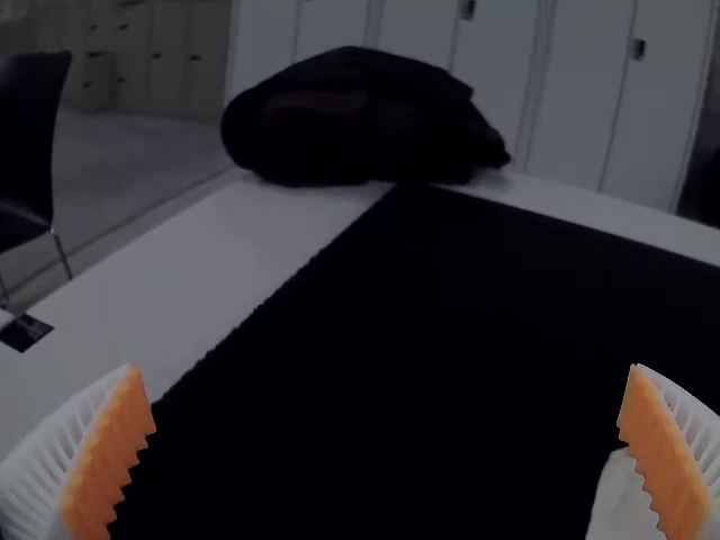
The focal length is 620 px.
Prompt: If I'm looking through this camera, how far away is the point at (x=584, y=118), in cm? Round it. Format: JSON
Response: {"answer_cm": 339}

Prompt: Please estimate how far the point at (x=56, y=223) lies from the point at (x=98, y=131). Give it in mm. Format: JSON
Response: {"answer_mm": 1693}

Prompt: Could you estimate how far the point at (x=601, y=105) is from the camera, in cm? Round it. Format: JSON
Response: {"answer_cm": 332}

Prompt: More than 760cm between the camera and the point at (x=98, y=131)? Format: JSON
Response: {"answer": false}

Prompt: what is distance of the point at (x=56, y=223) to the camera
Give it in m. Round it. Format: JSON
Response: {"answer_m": 2.39}

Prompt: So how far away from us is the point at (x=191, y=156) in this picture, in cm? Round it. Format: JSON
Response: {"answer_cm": 344}

